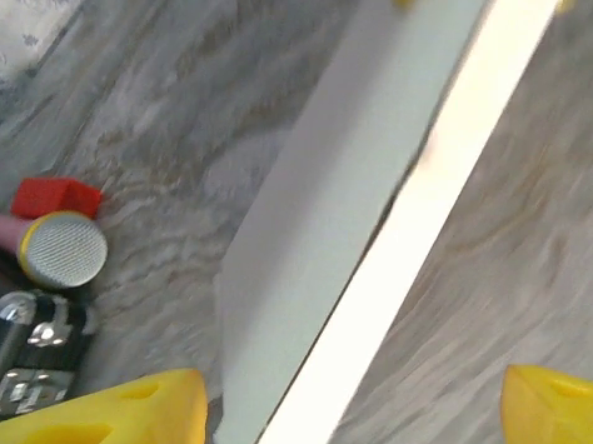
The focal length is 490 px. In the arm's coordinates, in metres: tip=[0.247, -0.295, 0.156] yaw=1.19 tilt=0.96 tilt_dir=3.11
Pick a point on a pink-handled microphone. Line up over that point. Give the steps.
Pink-handled microphone: at (58, 248)
Spot straight below the gripper: (495, 418)
Offset right in the image ≈ -0.251 m
Offset up in the image ≈ 0.102 m
Image right, in the arm's axes = (cos(yaw), sin(yaw)) = (cos(1.19), sin(1.19)) = (0.372, 0.928)
Image up, in the arm's axes = (-sin(yaw), cos(yaw)) = (-0.928, 0.372)
Move = offset right × image right + offset up × image up = -0.251 × (0.372, 0.928) + 0.102 × (-0.928, 0.372) = (-0.188, -0.195) m
Goal = tip + move = (0.247, -0.295) + (-0.188, -0.195) = (0.059, -0.490) m
Length of the move = √((-0.188)² + (-0.195)²) = 0.271 m
Lined up before moving (within 0.02 m)? 0.271 ≥ 0.02, so no
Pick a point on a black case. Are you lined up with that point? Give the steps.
Black case: at (14, 340)
Spot straight below the gripper: (495, 418)
Offset right in the image ≈ -0.249 m
Offset up in the image ≈ 0.041 m
Image right, in the arm's axes = (cos(yaw), sin(yaw)) = (cos(1.19), sin(1.19)) = (0.372, 0.928)
Image up, in the arm's axes = (-sin(yaw), cos(yaw)) = (-0.928, 0.372)
Move = offset right × image right + offset up × image up = -0.249 × (0.372, 0.928) + 0.041 × (-0.928, 0.372) = (-0.131, -0.216) m
Goal = tip + move = (0.247, -0.295) + (-0.131, -0.216) = (0.116, -0.511) m
Length of the move = √((-0.131)² + (-0.216)²) = 0.253 m
Lined up (within 0.02 m)? 0.253 ≥ 0.02, so no
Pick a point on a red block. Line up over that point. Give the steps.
Red block: at (41, 196)
Spot straight below the gripper: (495, 418)
Offset right in the image ≈ -0.299 m
Offset up in the image ≈ 0.152 m
Image right, in the arm's axes = (cos(yaw), sin(yaw)) = (cos(1.19), sin(1.19)) = (0.372, 0.928)
Image up, in the arm's axes = (-sin(yaw), cos(yaw)) = (-0.928, 0.372)
Move = offset right × image right + offset up × image up = -0.299 × (0.372, 0.928) + 0.152 × (-0.928, 0.372) = (-0.252, -0.221) m
Goal = tip + move = (0.247, -0.295) + (-0.252, -0.221) = (-0.005, -0.516) m
Length of the move = √((-0.252)² + (-0.221)²) = 0.335 m
Lined up before moving (within 0.02 m)? 0.335 ≥ 0.02, so no
